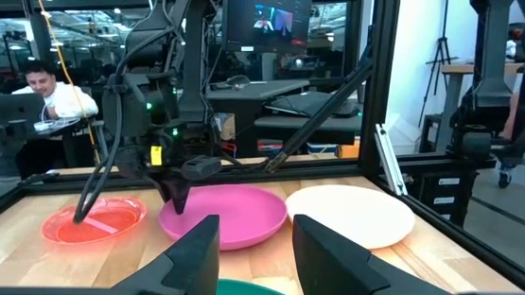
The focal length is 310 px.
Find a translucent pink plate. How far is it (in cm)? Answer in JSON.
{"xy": [250, 208], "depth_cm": 51.4}
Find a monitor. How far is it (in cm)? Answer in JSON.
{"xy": [265, 24], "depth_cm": 102.0}
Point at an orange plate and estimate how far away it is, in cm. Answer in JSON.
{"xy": [117, 213], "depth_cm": 52.3}
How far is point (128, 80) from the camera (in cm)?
37.4
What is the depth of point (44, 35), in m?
2.910
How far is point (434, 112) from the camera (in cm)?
302.9
